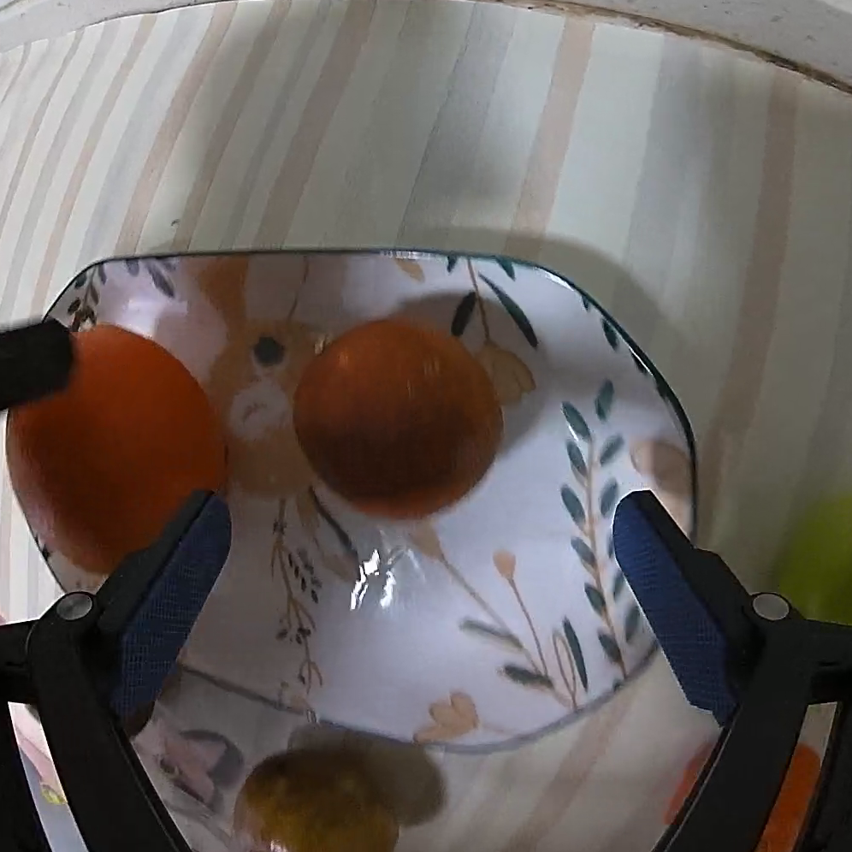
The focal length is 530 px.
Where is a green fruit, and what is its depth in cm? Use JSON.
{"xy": [851, 561], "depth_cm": 13.3}
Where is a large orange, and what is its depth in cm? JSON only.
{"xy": [110, 443], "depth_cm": 12.7}
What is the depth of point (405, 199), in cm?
18.7
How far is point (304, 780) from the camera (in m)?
0.142
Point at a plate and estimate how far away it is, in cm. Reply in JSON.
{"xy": [604, 455], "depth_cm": 14.9}
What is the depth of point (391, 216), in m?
0.187
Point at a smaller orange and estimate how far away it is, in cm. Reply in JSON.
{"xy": [395, 416], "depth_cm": 12.1}
